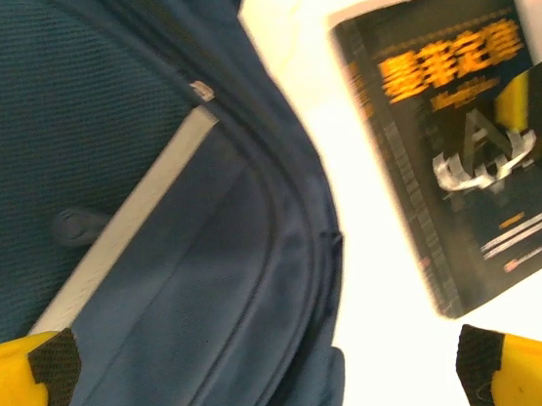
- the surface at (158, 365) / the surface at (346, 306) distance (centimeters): 14.0
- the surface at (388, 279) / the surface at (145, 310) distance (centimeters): 17.3
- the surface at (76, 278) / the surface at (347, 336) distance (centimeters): 17.4
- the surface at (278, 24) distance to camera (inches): 9.6
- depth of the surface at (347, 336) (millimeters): 247
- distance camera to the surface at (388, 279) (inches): 10.2
